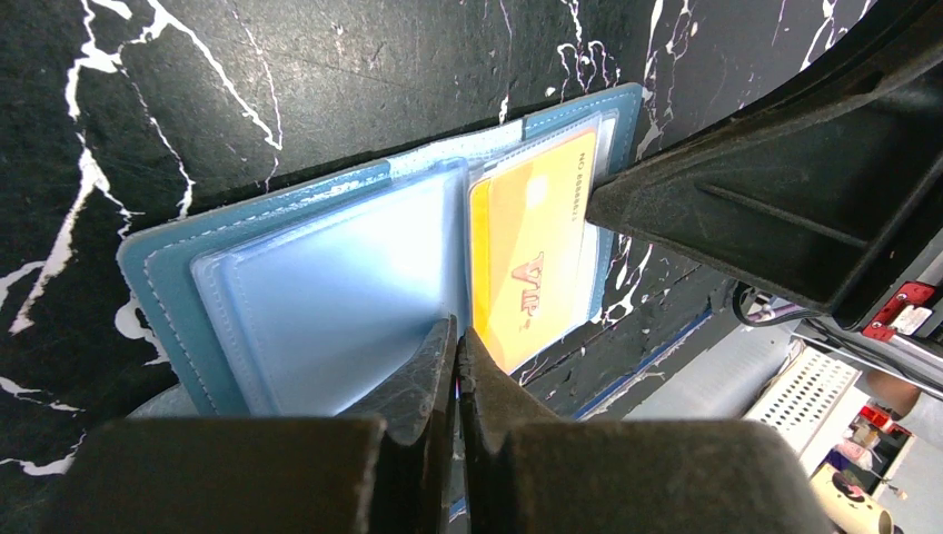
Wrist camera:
If the orange credit card seen at [528, 199] is tapped gently on its right side as the camera sees it, so it shifts a bit, are the wallet seen at [296, 286] and the orange credit card seen at [528, 199] further apart or closer together afterwards?
Options: further apart | closer together
closer together
To push the orange credit card seen at [528, 199] closer to the wallet seen at [296, 286], which way in the camera image should the gripper shove it, left or right?
Options: left | right
left
